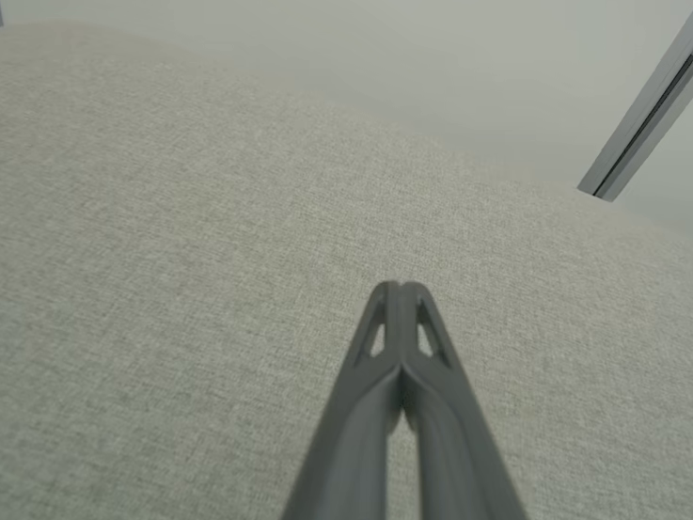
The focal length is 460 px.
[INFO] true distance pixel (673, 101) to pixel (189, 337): 68 cm.
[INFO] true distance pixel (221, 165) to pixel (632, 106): 58 cm.
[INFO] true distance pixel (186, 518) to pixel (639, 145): 71 cm.
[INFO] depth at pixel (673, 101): 57 cm.
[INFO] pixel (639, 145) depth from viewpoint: 62 cm.
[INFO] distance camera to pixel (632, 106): 59 cm.
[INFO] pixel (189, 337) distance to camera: 19 cm.
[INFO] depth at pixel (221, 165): 27 cm.
